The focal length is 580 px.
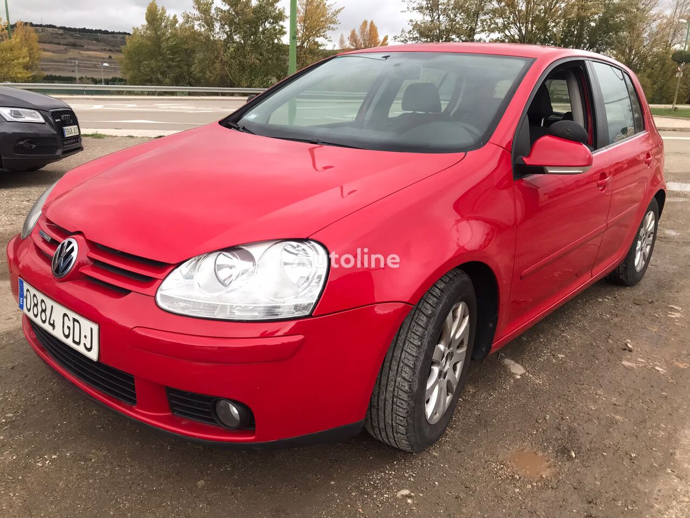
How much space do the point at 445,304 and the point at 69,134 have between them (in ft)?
18.6

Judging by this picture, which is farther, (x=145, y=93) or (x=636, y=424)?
(x=145, y=93)

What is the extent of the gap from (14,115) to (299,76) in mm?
3897

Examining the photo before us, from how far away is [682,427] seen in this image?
7.84 feet

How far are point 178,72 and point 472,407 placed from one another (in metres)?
47.9

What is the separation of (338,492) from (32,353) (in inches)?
65.1

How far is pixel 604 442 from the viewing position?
7.39ft

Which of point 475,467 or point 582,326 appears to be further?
point 582,326

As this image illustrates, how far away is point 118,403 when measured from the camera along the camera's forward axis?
1813mm

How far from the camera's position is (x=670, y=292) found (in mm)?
3984

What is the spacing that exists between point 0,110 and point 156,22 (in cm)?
4443

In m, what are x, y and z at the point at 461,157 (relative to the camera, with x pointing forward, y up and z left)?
(2.14, 0.37, -0.43)

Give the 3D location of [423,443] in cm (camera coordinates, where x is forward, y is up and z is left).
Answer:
(202, -64, -27)

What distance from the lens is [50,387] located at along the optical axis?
2422 millimetres

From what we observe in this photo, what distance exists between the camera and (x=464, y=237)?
1.93 meters

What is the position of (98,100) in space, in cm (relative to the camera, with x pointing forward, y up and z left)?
(2312, 629, 975)

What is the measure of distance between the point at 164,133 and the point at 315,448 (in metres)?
10.7

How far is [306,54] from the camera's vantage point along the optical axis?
4138 cm

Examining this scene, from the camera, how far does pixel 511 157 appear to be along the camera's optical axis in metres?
2.24

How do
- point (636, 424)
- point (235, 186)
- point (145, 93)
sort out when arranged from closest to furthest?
point (235, 186) → point (636, 424) → point (145, 93)

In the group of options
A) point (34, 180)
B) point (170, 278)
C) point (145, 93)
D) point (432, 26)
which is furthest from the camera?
point (432, 26)

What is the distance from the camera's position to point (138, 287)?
65.1 inches
